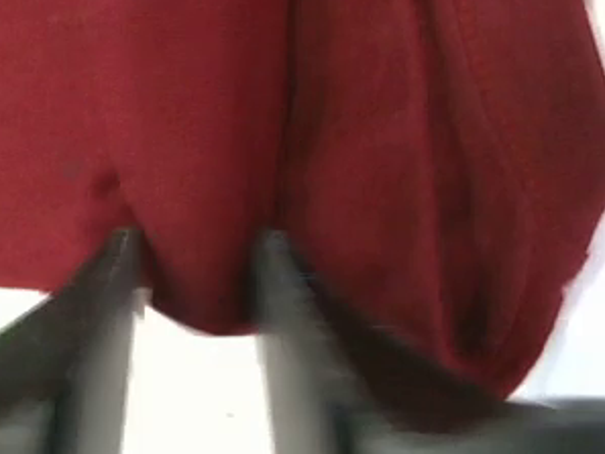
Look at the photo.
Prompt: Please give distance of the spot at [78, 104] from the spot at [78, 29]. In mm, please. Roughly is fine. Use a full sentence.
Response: A string stretched from the spot at [78, 104] to the spot at [78, 29] would measure 15 mm.

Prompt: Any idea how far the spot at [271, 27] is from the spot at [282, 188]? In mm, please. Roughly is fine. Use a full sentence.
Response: The estimated distance from the spot at [282, 188] to the spot at [271, 27] is 29 mm.

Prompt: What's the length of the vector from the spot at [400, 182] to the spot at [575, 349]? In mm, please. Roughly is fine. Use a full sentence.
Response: The segment joining the spot at [400, 182] and the spot at [575, 349] has a length of 46 mm.

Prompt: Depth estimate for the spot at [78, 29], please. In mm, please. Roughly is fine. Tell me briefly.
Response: The depth of the spot at [78, 29] is 145 mm.

